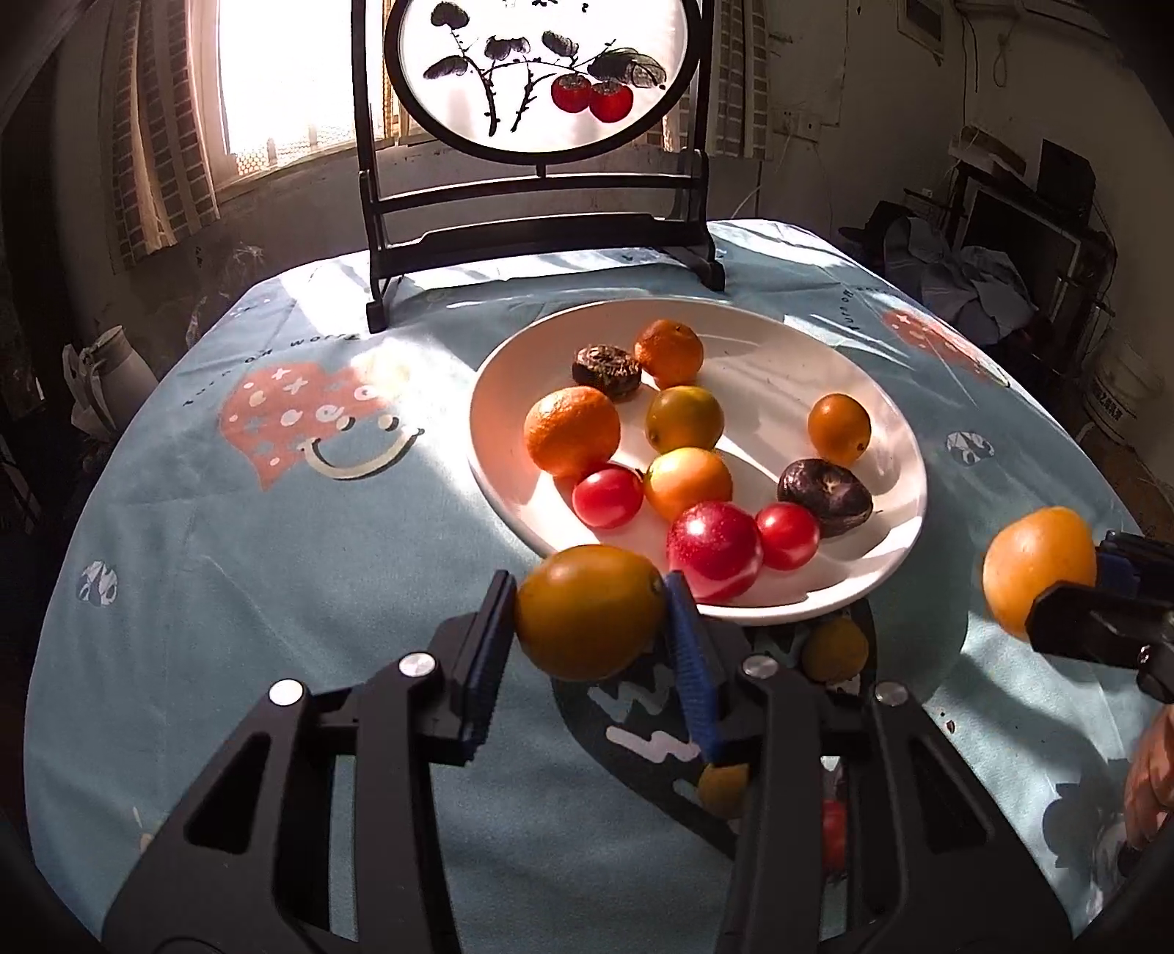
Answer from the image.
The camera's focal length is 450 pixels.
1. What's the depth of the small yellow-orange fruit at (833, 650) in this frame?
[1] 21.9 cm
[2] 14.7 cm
2
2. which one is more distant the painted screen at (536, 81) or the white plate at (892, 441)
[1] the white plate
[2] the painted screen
2
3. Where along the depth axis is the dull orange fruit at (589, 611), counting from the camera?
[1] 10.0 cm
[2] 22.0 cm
1
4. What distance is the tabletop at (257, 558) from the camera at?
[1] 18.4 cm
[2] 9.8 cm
1
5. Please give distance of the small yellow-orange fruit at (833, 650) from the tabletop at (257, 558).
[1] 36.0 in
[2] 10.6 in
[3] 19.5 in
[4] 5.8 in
2
